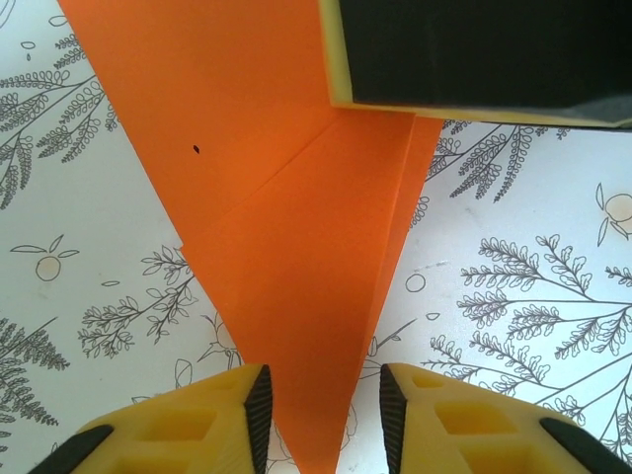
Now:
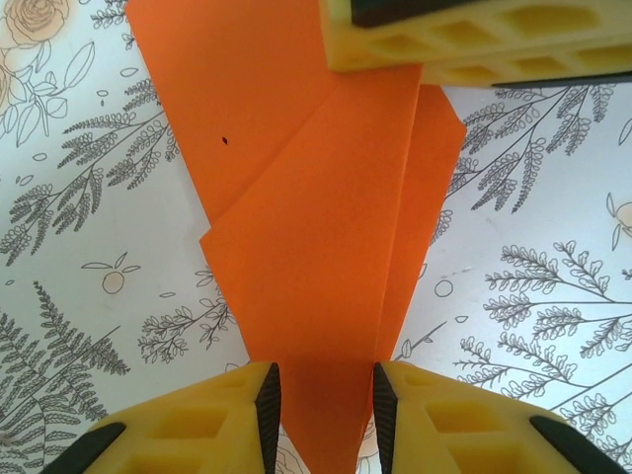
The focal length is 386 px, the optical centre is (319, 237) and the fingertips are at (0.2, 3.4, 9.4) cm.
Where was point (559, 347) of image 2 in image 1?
[533, 347]
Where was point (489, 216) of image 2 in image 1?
[469, 205]
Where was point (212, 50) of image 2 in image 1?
out of view
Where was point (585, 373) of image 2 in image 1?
[557, 375]
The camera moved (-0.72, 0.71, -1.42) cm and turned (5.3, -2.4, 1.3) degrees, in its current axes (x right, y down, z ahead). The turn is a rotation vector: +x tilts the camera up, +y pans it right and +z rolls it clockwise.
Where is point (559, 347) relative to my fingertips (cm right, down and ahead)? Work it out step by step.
In image 1: (533, 347)
Lens distortion: small
With the camera's turn undone = (533, 347) rotated by (-5.3, 2.4, -1.3) degrees = (565, 385)
Shift in y = 385 − 347 = 38 px
Pixels from centre = 385 − 237 = 148 px
Depth = (focal length × move down − pixels from centre × move ahead) ÷ shift = (386 × 0.71 − 148 × (-1.42)) ÷ 38 = (274.06 − (-210.16)) ÷ 38 = 484.22 ÷ 38 = 12.7 cm
Right of the camera = (x − centre x) × depth ÷ focal length = (559 − 319) × 12.7 ÷ 386 = 7.9 cm
Down from the camera = (y − centre y) × depth ÷ focal length = (347 − 237) × 12.7 ÷ 386 = 3.6 cm
Offset = (right, down, depth) − fingertips = (7.9, 3.6, 12.7) − (0.2, 3.4, 9.4) = (7.7, 0.2, 3.3) cm
Between the fingers? no
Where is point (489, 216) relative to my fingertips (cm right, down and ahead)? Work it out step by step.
In image 1: (469, 205)
Lens distortion: small
With the camera's turn undone = (469, 205) rotated by (-5.3, 2.4, -1.3) degrees = (487, 237)
Shift in y = 237 − 216 = 21 px
Pixels from centre = 237 − 237 = 0 px
Depth = (focal length × move down − pixels from centre × move ahead) ÷ shift = (386 × 0.71 − 0 × (-1.42)) ÷ 21 = (274.06 − 0) ÷ 21 = 274.06 ÷ 21 = 13.1 cm
Right of the camera = (x − centre x) × depth ÷ focal length = (489 − 319) × 13.1 ÷ 386 = 5.8 cm
Down from the camera = (y − centre y) × depth ÷ focal length = (216 − 237) × 13.1 ÷ 386 = -0.7 cm
Offset = (right, down, depth) − fingertips = (5.8, -0.7, 13.1) − (0.2, 3.4, 9.4) = (5.6, -4.1, 3.7) cm
Between the fingers? no
